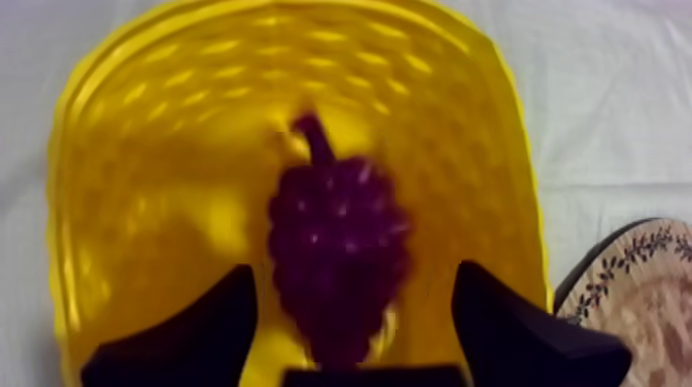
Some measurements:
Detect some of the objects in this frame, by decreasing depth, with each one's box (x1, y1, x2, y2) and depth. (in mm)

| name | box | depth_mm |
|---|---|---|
| round wooden plate | [554, 219, 692, 387] | 262 |
| yellow plastic basket | [47, 0, 551, 387] | 218 |

